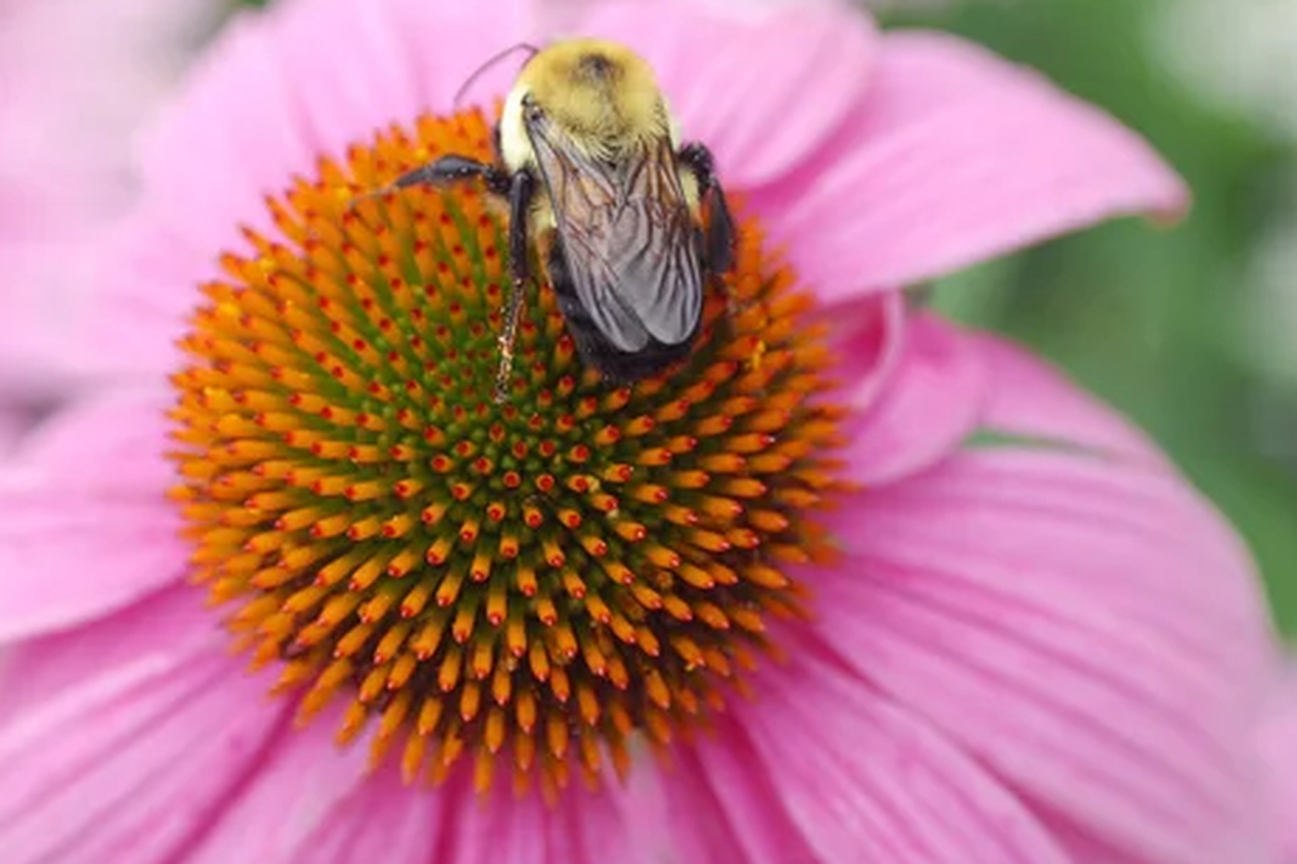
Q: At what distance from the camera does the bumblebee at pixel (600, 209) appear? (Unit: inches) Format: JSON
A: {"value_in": 4.9}
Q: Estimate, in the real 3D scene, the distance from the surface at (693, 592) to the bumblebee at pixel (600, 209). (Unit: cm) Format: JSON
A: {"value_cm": 1.8}
